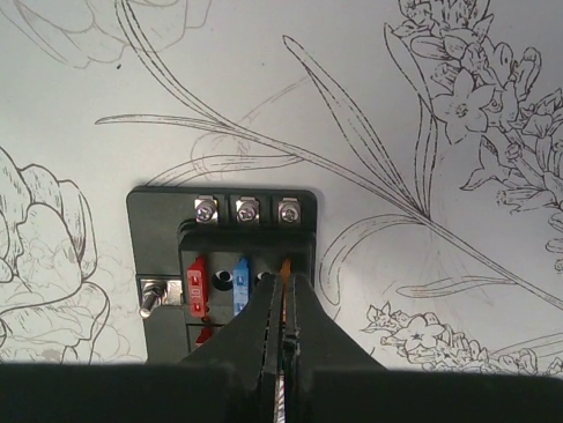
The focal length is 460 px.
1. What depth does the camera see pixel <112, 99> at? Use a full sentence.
Looking through the camera, pixel <112, 99> is about 0.160 m away.
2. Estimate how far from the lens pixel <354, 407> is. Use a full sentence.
Pixel <354, 407> lies at roughly 0.032 m from the camera.
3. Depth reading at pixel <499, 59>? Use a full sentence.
Relative to the camera, pixel <499, 59> sits at a depth of 0.148 m.
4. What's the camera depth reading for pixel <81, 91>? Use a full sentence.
The camera's distance to pixel <81, 91> comes out to 0.160 m.
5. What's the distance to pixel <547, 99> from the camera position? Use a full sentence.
The estimated depth of pixel <547, 99> from the camera is 0.152 m.
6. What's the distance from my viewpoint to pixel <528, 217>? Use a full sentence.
Looking through the camera, pixel <528, 217> is about 0.168 m away.
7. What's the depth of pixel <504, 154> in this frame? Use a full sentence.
From the look of it, pixel <504, 154> is 0.160 m from the camera.
